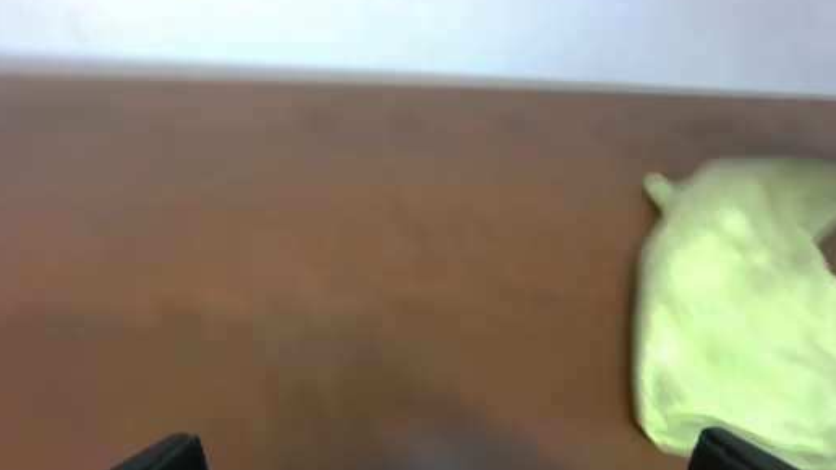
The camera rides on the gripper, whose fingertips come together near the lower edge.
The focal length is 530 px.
fingertip-to-cloth near (755,367) lateral offset:
Right: 18.0 cm
the cloth near (755,367) depth along approach from the fingertips:
17.2 cm
